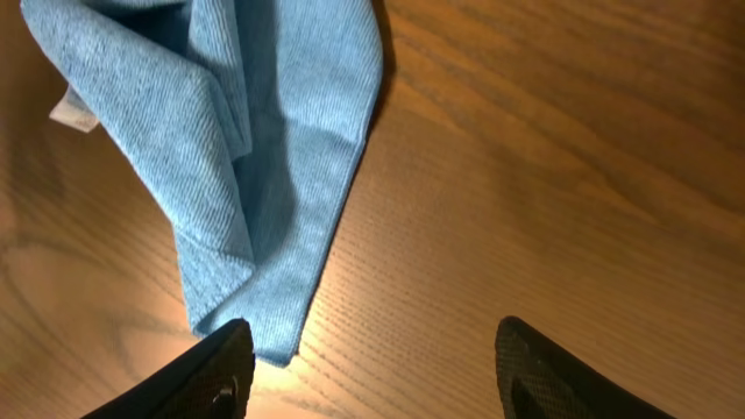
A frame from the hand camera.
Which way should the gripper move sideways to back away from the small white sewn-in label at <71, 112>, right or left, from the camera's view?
right
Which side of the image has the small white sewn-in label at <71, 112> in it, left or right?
left
